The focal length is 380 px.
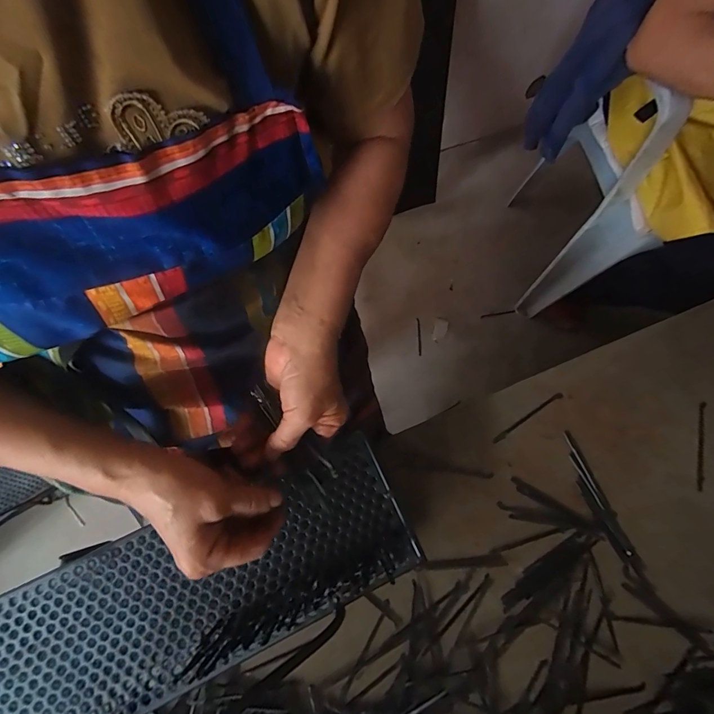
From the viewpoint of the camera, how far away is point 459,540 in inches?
17.43

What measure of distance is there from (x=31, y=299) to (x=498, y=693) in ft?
1.79

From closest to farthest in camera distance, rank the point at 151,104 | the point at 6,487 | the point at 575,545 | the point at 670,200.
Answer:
1. the point at 151,104
2. the point at 575,545
3. the point at 670,200
4. the point at 6,487

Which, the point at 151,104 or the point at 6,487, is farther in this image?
the point at 6,487

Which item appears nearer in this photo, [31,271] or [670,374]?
[31,271]

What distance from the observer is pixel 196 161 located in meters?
0.20

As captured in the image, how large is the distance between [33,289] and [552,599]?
21.83 inches

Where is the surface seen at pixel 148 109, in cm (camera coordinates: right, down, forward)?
(-9.4, -11.2, 17.2)

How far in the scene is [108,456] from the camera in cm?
27.8

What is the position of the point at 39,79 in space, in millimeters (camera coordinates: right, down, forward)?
(-118, -103, 142)

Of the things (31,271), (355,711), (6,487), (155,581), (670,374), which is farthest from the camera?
(6,487)

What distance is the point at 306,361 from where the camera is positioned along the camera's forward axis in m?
0.30

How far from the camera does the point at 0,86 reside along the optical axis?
0.455 ft

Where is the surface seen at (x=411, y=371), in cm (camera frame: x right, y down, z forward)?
(14.5, 3.9, 100.5)

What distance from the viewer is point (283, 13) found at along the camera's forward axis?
183mm

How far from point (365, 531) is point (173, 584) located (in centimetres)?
18.2

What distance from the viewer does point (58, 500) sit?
0.91 metres

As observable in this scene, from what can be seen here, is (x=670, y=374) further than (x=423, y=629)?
Yes

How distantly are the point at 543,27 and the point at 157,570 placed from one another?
1.33 meters

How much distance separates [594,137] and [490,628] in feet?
2.85

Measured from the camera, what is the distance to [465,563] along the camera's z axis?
442mm

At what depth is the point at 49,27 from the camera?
0.13 m

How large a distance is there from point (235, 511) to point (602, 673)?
1.456 ft
